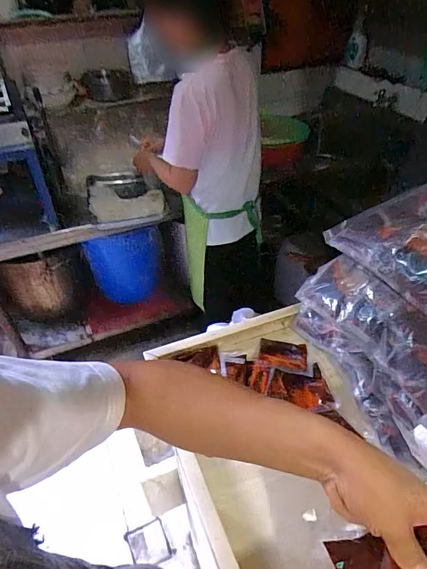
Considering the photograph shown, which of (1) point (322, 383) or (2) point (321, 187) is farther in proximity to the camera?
(2) point (321, 187)

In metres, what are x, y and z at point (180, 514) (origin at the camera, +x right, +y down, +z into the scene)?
(-0.123, 0.851, 1.384)

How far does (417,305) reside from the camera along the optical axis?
47.0 centimetres

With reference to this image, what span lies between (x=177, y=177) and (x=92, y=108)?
2.617ft

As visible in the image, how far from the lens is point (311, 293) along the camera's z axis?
58.6 centimetres

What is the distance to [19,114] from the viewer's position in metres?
1.358

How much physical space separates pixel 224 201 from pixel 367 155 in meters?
0.508

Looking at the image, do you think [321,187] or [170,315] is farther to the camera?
[170,315]

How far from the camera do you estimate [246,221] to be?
1.430m

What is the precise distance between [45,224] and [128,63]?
748mm

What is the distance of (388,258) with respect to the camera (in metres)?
0.510

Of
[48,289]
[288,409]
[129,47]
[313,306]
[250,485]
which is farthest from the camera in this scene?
[48,289]

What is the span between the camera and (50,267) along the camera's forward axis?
5.698 feet

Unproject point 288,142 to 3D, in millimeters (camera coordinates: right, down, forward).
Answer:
(246, -462, 1289)

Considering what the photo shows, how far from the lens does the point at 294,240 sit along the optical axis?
5.384ft

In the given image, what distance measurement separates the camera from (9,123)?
130.8cm

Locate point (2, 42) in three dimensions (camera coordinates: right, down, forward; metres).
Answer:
(-0.879, -1.006, 1.693)

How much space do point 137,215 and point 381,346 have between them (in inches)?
46.14

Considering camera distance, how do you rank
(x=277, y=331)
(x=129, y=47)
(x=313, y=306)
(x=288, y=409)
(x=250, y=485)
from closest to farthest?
(x=288, y=409) → (x=250, y=485) → (x=313, y=306) → (x=277, y=331) → (x=129, y=47)

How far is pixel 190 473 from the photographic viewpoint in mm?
456

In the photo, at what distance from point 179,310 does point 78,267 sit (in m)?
0.515

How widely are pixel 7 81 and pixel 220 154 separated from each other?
851 mm
